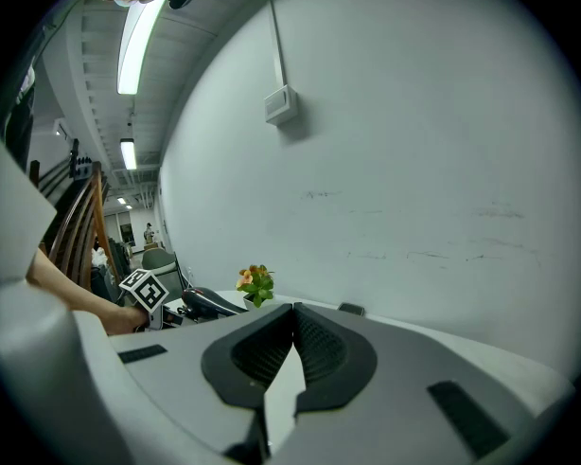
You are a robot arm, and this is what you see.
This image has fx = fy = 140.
**Depth estimate for point (191, 202), please. I need it in centimeters. A rough figure will do. Just the number.**
97

**Tell me the distance between the camera and point (358, 259). I need it in centimeters. A rough figure will do. Just the number.**
32

**Point (392, 195) and point (199, 290): which of them is farther from the lens?**
point (199, 290)

**What's the distance between point (398, 305) and point (407, 255)? I need it in centimeters. A rough figure will do. Just the number.**
13

**Range to point (398, 305)? I need it in centimeters. A rough figure will do. Just the number.**
27

**Looking at this photo, what's the depth of point (369, 296)? I need it in centimeters. A rough figure will do. Just the number.**
31

